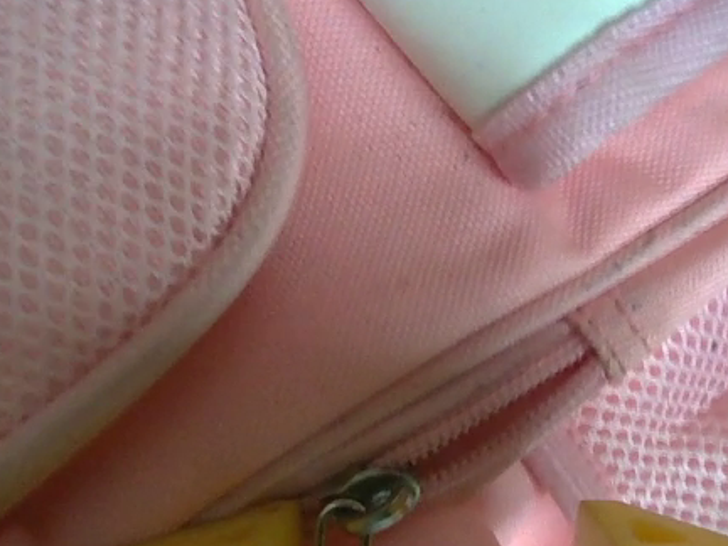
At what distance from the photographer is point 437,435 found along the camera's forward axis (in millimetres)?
86

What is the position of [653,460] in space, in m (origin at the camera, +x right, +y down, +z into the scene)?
(0.047, 0.030, 0.103)

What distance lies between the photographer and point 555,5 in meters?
0.085

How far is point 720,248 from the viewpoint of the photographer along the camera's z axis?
0.092 m

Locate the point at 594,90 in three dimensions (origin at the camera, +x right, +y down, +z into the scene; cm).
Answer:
(3.1, -2.4, 8.6)

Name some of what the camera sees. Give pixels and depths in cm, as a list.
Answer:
- metal zipper slider [366, 496]: 8.5 cm

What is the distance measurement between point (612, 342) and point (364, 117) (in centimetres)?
4.6

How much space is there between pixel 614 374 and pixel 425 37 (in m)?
0.052

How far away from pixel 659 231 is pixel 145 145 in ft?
0.222

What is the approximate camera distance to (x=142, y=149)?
0.256 feet

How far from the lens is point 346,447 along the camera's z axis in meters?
0.084

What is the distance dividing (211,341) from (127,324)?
0.040 ft

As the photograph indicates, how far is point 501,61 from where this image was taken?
0.085 metres

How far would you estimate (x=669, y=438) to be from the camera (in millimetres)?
104

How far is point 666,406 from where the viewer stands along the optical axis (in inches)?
4.08
